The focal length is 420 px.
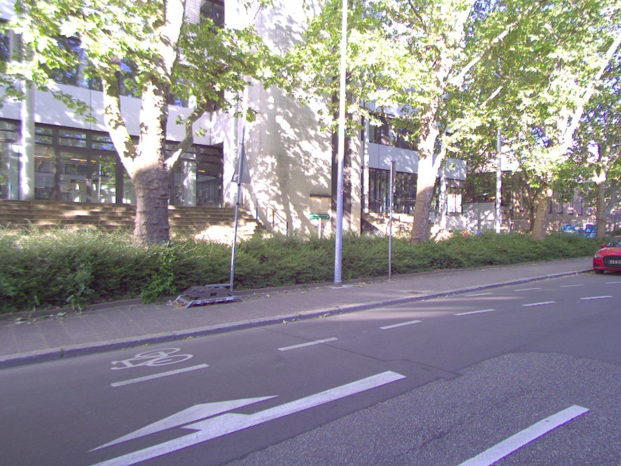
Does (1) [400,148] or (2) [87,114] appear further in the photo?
(1) [400,148]

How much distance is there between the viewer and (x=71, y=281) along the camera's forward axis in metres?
7.19

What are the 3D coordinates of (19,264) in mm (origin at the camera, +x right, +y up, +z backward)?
(-4648, -484, -7033)

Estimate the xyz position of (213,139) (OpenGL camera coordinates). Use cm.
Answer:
(-497, 464, -2205)

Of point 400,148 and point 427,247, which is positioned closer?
point 427,247

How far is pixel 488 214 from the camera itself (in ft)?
147

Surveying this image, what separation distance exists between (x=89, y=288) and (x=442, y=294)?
7421mm

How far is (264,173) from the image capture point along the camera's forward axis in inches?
753

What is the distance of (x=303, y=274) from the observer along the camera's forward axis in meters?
10.2

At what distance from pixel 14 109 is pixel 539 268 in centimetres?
2113

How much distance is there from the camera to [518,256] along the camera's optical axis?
1655 cm

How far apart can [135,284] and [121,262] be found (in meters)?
0.49

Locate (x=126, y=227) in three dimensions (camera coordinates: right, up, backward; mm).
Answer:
(-3837, 124, -9078)

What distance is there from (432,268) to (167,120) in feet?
28.8

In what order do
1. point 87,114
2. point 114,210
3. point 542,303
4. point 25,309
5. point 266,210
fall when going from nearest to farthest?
point 25,309 → point 542,303 → point 87,114 → point 114,210 → point 266,210

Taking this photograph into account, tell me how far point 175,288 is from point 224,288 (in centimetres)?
92

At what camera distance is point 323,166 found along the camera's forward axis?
20.7 meters

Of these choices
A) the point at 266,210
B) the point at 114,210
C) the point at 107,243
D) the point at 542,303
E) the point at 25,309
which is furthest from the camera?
the point at 266,210

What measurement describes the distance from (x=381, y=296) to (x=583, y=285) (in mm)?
6327

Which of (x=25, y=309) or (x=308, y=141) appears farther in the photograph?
(x=308, y=141)

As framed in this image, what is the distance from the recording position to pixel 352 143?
71.8ft

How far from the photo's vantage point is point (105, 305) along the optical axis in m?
7.51

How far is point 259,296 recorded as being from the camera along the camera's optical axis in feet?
28.9
